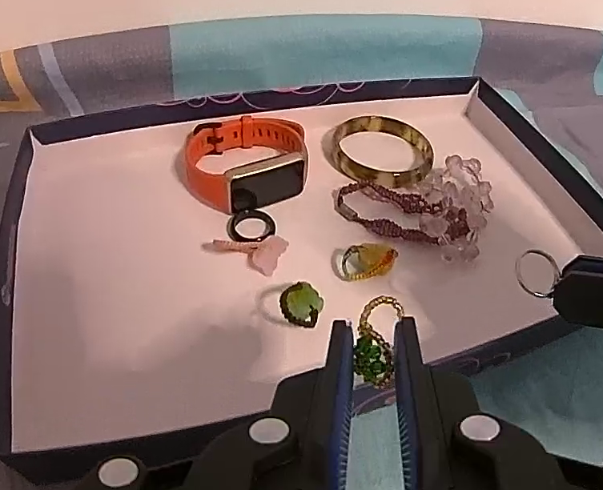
Question: Figure out whether the shallow navy tray near (3, 253) or the green stone near (373, 357) is nearer the camera.
Answer: Pretty sure it's the green stone.

Question: Which one is more distant from the lens: the spot at pixel (371, 360) or the spot at pixel (226, 154)?
Answer: It would be the spot at pixel (226, 154).

Question: How far from the camera would you say the spot at pixel (271, 364) is? (Unit: inches)
Answer: 7.6 inches, roughly.

